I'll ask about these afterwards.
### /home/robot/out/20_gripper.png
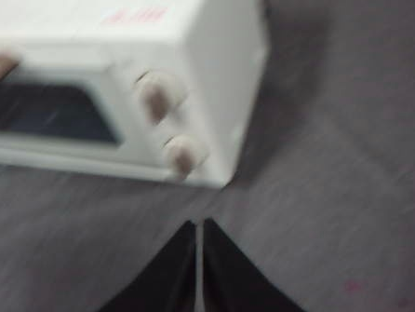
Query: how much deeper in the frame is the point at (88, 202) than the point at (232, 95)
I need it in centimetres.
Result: 7.7
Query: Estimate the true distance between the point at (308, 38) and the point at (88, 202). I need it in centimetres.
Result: 34.8
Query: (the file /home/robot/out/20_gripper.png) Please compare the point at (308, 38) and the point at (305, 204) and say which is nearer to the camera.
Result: point at (305, 204)
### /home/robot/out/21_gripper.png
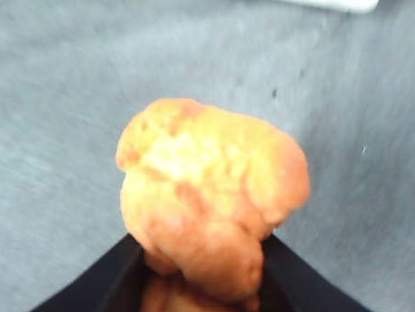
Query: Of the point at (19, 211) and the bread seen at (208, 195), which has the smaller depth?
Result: bread seen at (208, 195)
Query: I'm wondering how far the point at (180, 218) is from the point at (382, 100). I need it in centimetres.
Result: 20.5
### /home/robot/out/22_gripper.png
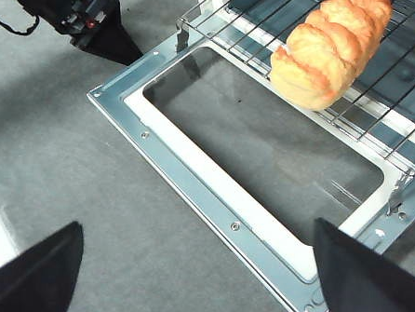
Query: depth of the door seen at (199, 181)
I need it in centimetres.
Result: 37.3
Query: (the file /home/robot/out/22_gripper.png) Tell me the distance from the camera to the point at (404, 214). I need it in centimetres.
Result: 33.1
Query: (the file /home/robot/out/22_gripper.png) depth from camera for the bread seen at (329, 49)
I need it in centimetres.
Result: 29.5
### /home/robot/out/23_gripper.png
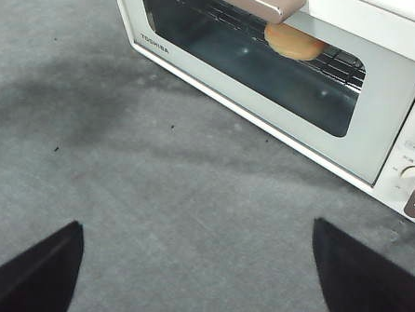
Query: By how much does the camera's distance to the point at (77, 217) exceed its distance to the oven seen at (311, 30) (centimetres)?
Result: 11.9
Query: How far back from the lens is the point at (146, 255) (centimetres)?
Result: 36.9
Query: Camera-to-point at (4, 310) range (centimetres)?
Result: 8.2
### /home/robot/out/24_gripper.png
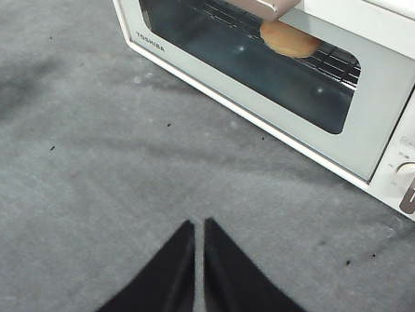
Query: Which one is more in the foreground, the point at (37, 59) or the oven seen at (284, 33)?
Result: oven seen at (284, 33)
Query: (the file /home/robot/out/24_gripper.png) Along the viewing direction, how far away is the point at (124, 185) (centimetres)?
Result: 40.6
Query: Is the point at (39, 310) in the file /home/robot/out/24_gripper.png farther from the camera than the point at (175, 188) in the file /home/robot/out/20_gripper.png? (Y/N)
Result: N
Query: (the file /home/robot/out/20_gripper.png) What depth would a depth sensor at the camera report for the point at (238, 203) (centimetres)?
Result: 41.9
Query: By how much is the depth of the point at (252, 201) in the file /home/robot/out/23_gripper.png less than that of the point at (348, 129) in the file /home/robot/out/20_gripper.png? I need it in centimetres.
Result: 5.9
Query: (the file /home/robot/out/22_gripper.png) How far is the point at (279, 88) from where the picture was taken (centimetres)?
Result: 31.8
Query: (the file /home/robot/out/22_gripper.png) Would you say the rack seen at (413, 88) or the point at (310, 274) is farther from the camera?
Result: rack seen at (413, 88)
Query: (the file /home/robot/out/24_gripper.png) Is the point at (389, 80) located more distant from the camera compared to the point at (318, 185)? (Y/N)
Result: N
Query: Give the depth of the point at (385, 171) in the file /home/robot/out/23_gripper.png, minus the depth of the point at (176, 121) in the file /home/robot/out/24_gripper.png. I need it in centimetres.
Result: -12.3
